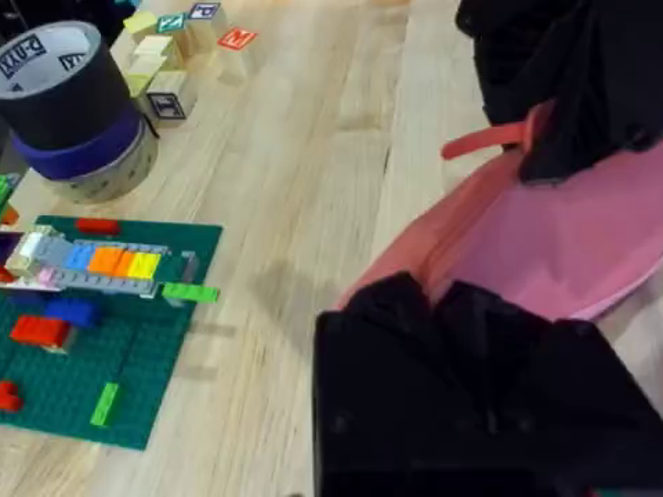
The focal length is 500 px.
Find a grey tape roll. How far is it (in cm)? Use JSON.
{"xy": [51, 83], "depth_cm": 34.0}
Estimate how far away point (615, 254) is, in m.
0.246
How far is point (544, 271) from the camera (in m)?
0.232
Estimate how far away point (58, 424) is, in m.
0.301
